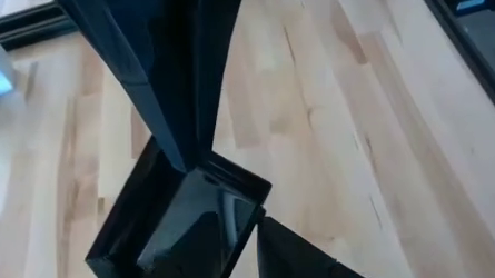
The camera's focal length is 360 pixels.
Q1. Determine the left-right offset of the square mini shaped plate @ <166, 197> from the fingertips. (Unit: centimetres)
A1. 2.6 cm to the left

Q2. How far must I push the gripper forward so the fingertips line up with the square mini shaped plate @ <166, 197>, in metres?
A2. approx. 0.021 m

